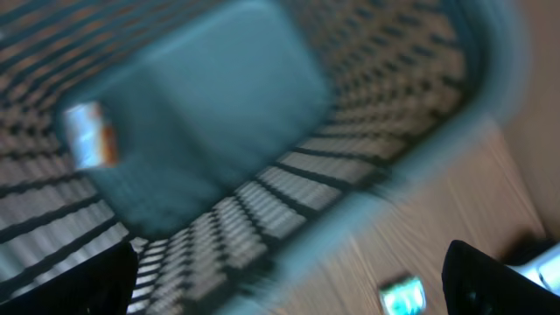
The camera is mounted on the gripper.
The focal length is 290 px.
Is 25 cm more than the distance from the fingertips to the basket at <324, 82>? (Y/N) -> N
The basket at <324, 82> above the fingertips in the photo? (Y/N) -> Y
